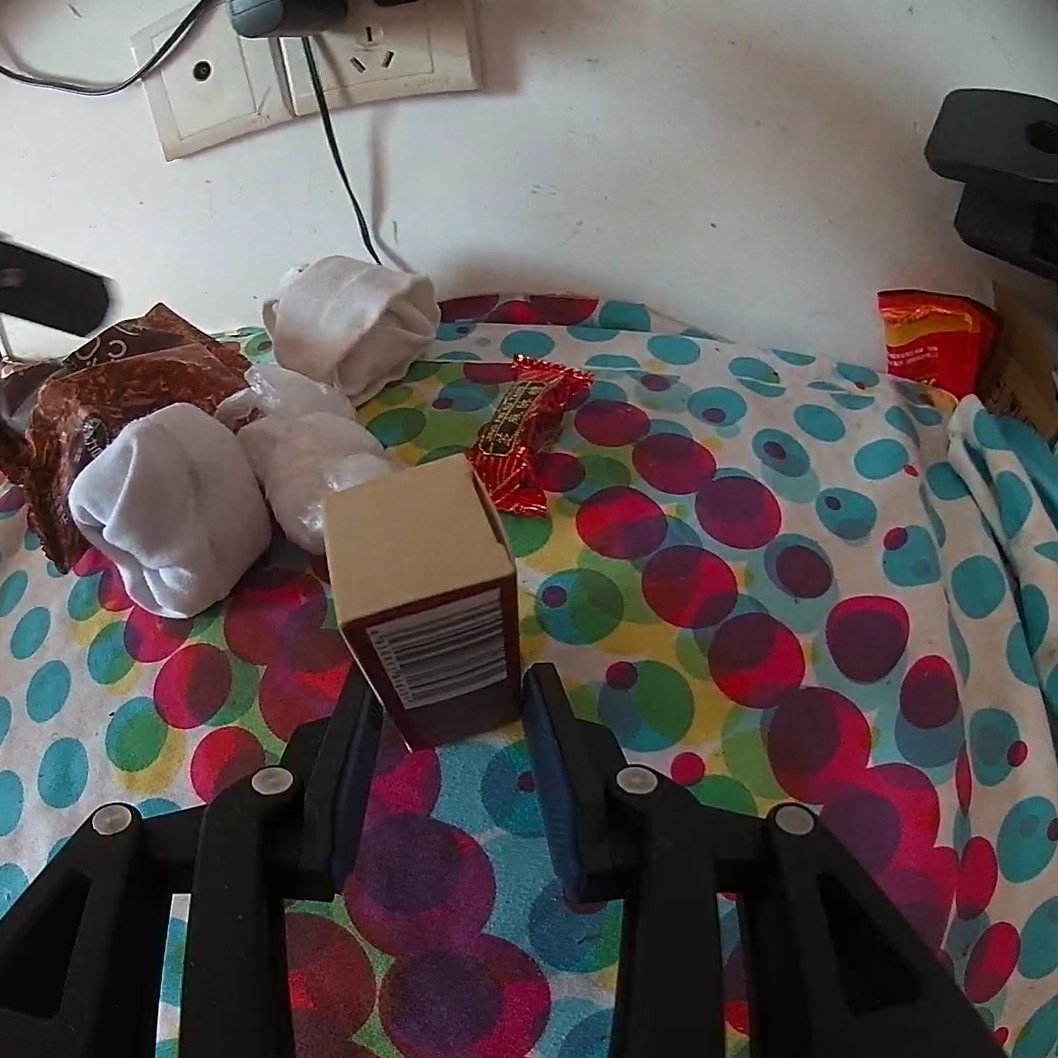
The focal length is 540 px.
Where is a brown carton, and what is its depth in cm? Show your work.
Position in the image: (418, 549)
Edge pixels: (341, 629), (515, 581)
Size in pixels = √((515 - 341)² + (629 - 581)²) = 180 px
True size ≈ 2.7 cm
Distance = focal length · true size / size in pixels = 540 · 2.7 / 180 = 8.1 cm
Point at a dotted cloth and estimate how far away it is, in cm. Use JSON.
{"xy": [813, 588], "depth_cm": 13.3}
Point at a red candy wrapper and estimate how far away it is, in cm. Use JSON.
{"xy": [526, 421], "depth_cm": 16.4}
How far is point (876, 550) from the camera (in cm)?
13.3
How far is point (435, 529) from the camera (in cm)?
8.6
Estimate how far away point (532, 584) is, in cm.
15.1
